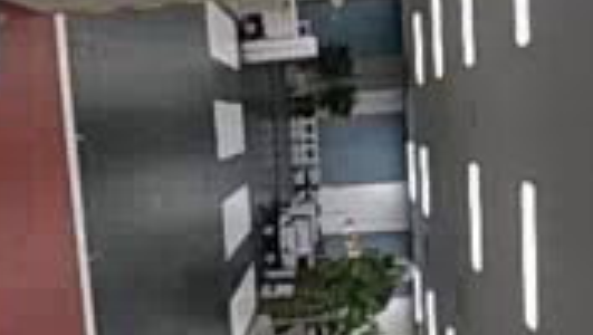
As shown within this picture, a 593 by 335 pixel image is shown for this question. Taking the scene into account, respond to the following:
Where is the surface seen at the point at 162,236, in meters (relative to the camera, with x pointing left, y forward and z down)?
(0.838, 4.464, 0.429)

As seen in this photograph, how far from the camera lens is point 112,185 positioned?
3613 mm

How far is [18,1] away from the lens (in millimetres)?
2463

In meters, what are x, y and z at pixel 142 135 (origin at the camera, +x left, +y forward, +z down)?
(0.906, 4.220, -0.183)

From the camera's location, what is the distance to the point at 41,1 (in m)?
2.48

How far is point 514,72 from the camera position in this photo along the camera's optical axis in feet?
21.68

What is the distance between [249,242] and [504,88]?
3135 millimetres

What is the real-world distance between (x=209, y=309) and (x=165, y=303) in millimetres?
1319

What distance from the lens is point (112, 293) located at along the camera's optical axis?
11.499ft

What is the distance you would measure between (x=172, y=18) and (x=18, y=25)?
2.61 m

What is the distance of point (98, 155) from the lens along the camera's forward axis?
3.42 meters

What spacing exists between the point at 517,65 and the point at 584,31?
161.9cm

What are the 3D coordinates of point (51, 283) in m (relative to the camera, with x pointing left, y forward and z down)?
(0.975, 2.816, 0.461)

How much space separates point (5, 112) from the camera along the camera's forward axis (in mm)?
2481

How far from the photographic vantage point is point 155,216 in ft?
14.37

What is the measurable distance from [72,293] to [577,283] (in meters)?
3.62

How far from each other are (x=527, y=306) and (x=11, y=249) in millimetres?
4995

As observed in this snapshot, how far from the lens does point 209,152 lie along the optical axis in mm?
6254
